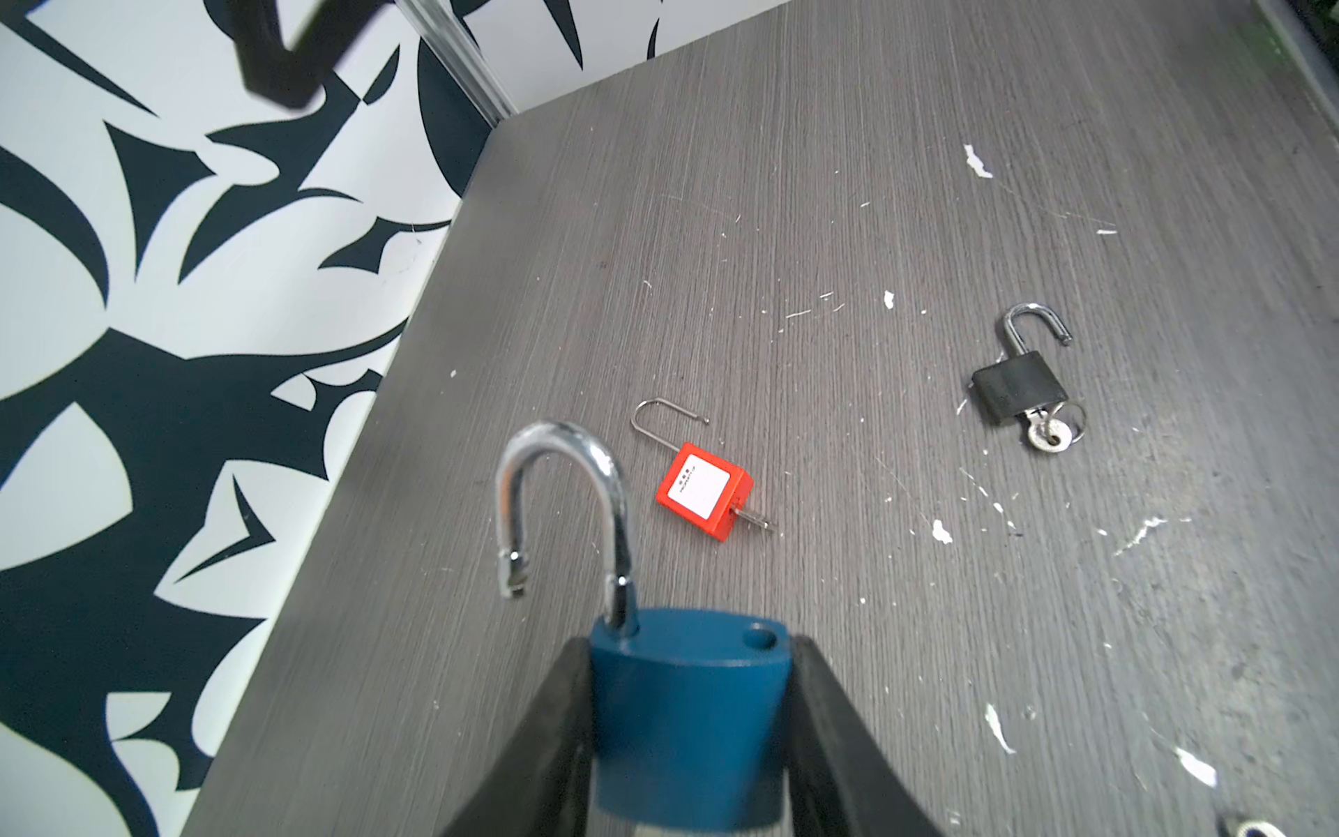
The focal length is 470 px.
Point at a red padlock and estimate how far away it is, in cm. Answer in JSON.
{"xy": [704, 492], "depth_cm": 27.0}
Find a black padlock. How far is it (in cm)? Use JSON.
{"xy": [1020, 388], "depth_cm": 23.4}
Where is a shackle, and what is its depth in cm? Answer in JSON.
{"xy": [1039, 309], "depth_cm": 25.7}
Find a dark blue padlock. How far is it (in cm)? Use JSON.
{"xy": [690, 672], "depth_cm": 8.3}
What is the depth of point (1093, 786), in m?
0.18
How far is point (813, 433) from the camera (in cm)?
28.1
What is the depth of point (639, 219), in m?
0.44
